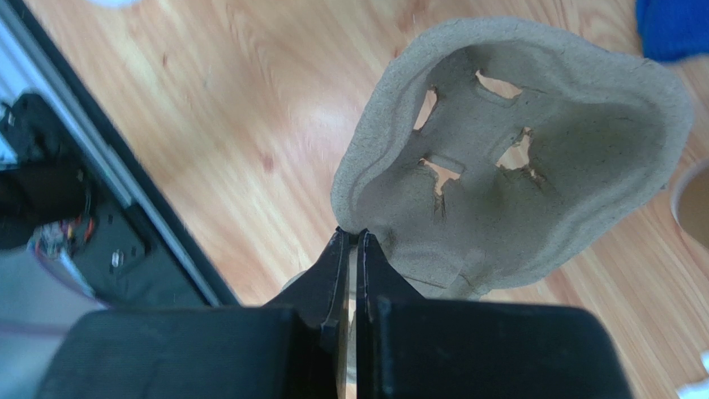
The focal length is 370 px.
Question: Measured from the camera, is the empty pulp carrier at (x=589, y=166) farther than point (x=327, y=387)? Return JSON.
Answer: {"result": true}

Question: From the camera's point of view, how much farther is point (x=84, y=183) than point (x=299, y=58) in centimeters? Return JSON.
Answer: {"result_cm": 6.7}

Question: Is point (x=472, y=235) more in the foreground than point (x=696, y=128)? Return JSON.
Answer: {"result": true}

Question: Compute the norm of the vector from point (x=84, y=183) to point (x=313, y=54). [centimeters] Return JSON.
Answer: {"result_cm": 26.9}

